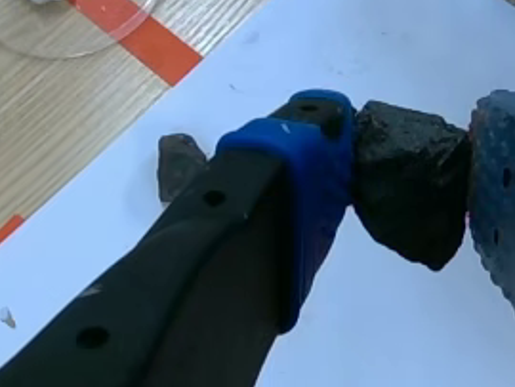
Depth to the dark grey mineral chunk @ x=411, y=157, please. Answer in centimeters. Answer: 13.8 centimeters
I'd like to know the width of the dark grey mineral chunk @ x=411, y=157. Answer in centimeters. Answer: 2.1 centimeters
